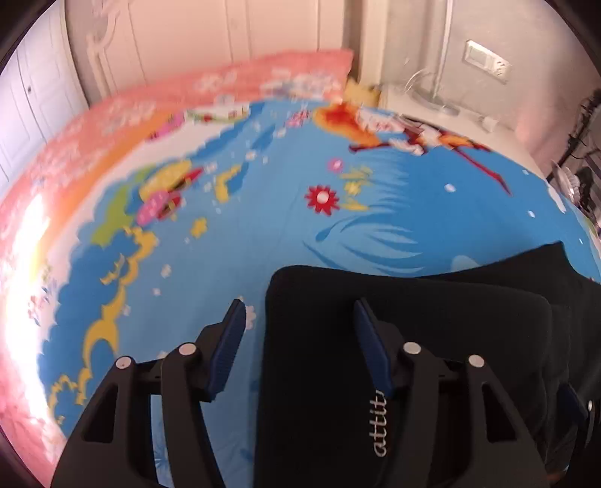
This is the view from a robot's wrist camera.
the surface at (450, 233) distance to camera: 19 cm.
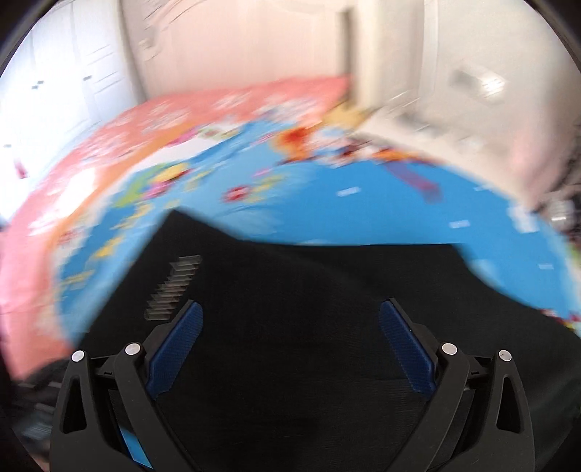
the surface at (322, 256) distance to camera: 21 cm.
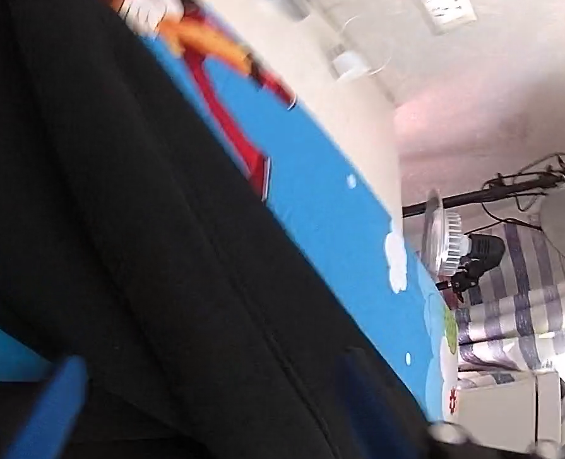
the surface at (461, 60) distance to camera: 63 cm.
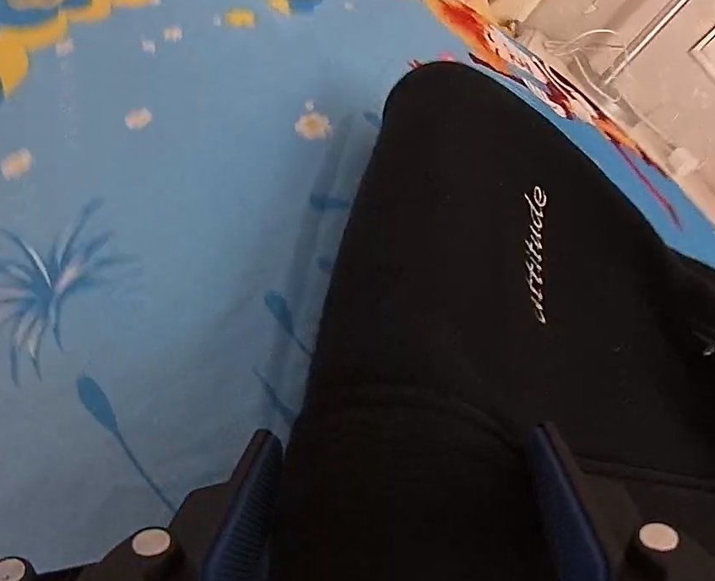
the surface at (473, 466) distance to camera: 10 cm.
